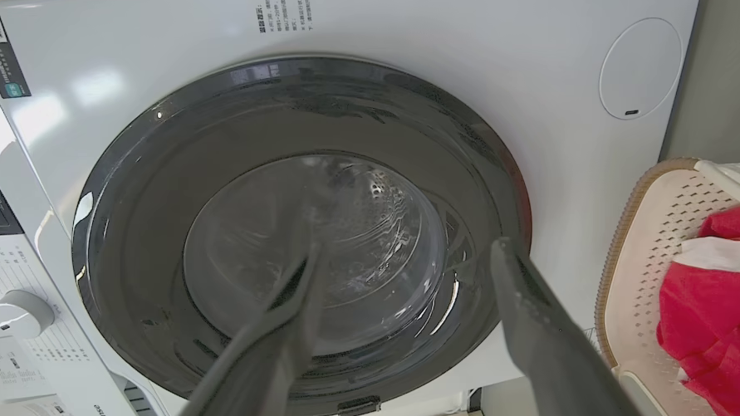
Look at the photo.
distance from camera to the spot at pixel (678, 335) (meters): 0.421
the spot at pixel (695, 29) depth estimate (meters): 0.399
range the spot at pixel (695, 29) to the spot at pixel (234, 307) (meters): 0.619
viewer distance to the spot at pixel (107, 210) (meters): 0.364
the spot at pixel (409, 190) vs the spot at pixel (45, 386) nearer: spot at pixel (409, 190)
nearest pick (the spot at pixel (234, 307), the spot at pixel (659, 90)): spot at pixel (659, 90)
